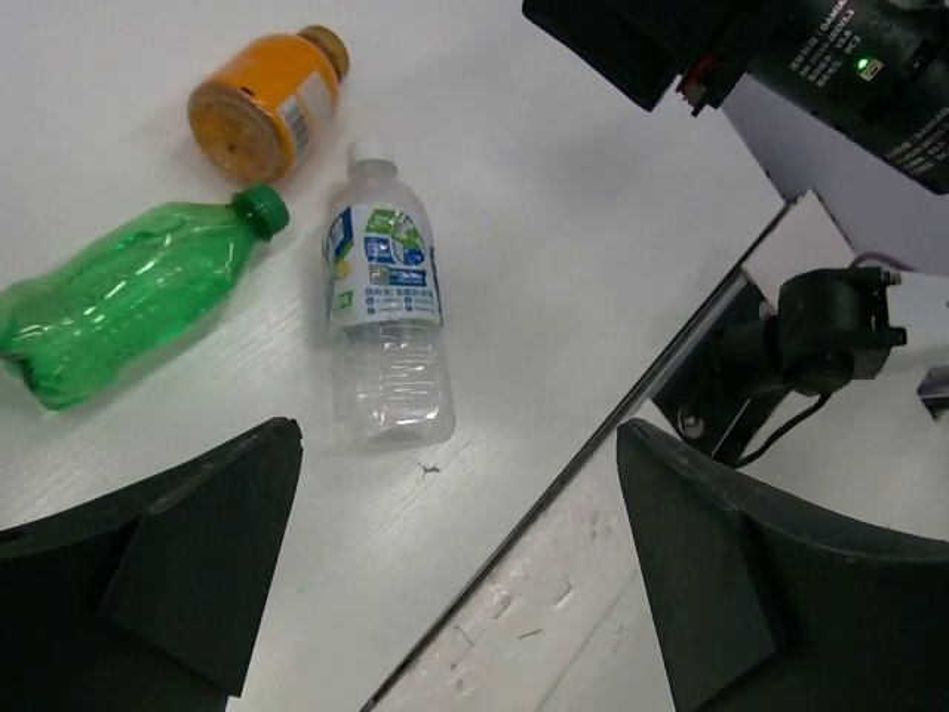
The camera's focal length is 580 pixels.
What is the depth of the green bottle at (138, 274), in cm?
27.8
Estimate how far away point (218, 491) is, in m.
0.11
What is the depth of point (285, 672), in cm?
31.4
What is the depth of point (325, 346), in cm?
36.9
